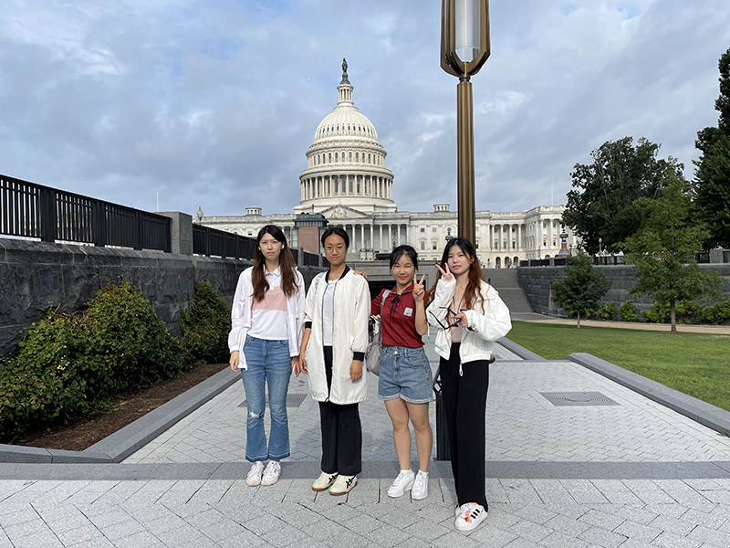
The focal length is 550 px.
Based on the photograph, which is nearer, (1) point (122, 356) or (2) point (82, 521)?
(2) point (82, 521)

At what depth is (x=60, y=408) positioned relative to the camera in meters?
6.48

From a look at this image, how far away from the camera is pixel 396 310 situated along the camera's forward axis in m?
4.34

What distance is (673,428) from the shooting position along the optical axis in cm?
677

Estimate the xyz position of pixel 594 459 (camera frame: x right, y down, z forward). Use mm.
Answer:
(2366, 1915, 5684)

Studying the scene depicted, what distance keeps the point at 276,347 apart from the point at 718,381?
8613 millimetres

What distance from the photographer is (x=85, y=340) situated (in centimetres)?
738

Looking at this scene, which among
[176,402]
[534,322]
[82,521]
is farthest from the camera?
[534,322]

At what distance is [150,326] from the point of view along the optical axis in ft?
30.1

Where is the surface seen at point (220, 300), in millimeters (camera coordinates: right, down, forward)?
(-3483, 626, 13273)

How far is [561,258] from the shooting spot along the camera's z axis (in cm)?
4519

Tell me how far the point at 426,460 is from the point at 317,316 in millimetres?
1472

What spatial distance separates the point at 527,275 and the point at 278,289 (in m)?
44.7

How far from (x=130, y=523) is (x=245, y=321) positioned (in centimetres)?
173

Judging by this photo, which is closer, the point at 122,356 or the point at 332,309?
the point at 332,309

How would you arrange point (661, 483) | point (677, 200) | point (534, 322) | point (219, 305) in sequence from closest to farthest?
point (661, 483) → point (219, 305) → point (677, 200) → point (534, 322)

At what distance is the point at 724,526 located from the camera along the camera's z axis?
12.6 ft

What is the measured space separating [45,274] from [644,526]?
7.49 meters

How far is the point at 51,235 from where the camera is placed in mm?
8023

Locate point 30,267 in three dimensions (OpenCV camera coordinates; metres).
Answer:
(-4.39, -0.09, 7.23)

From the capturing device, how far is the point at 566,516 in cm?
405

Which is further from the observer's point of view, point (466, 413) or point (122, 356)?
point (122, 356)

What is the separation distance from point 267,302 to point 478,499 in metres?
2.30
